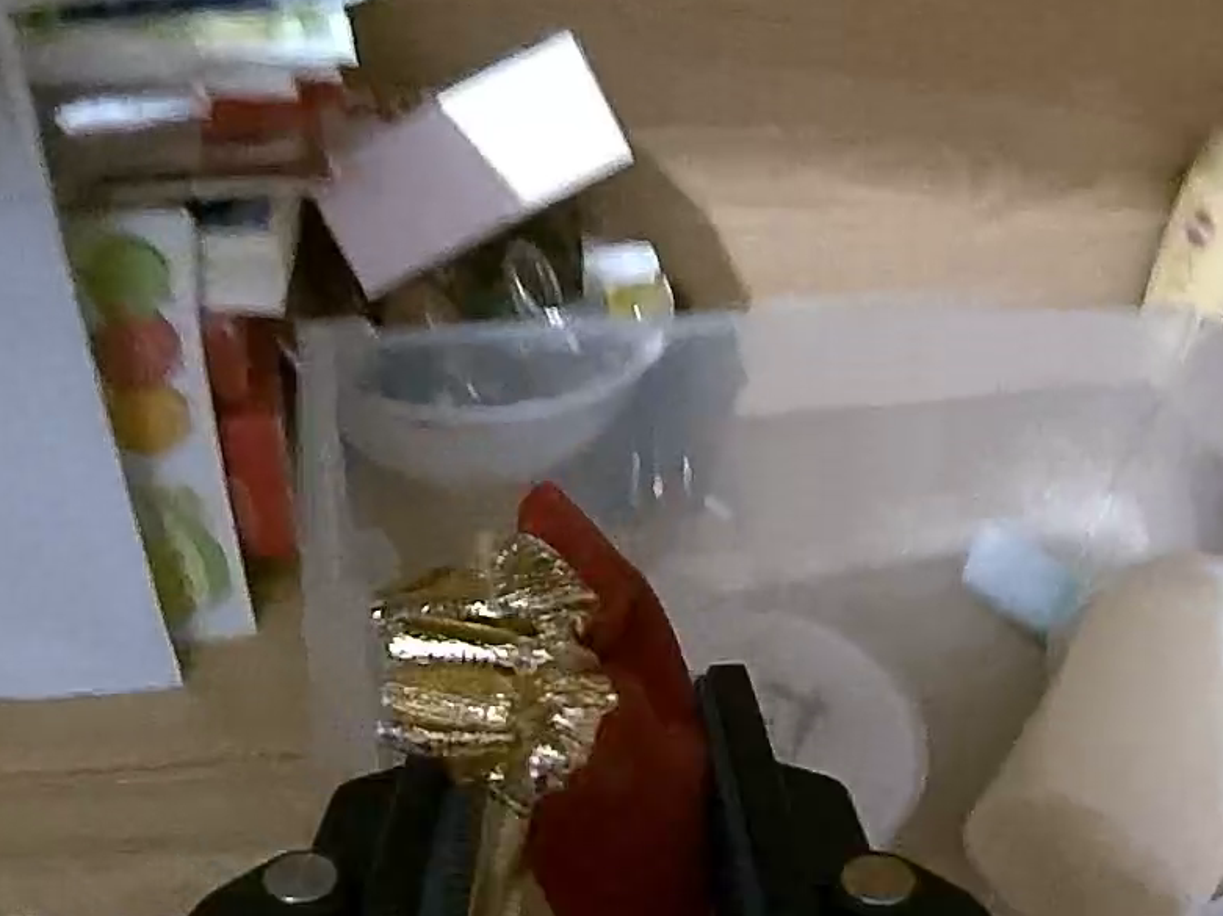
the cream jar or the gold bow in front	gold bow
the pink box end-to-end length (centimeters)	7
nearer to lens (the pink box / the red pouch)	red pouch
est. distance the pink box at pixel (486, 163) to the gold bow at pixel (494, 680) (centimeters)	15
